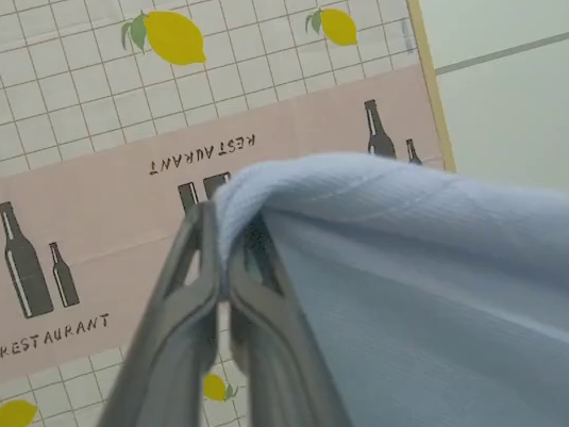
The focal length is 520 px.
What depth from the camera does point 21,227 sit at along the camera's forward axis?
0.73 meters

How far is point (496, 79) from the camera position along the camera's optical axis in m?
1.07

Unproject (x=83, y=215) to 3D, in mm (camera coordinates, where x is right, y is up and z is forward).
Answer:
(-305, -3, 754)

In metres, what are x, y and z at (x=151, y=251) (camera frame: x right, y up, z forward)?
(-0.207, -0.059, 0.790)

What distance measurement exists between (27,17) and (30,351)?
1.663 feet

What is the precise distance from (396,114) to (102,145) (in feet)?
1.56

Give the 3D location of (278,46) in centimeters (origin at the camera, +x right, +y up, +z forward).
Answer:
(-1.1, 26.5, 81.3)

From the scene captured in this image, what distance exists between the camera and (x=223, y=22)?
0.78 metres

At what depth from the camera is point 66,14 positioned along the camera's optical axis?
28.13 inches

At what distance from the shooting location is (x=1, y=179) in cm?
71.5

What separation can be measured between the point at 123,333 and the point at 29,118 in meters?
0.36

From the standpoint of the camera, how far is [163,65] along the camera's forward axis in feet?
2.51

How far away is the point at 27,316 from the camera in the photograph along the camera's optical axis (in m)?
0.75

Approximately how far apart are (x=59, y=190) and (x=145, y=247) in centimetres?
15.8

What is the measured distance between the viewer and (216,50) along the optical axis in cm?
78.5

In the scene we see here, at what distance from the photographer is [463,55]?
1.03 m
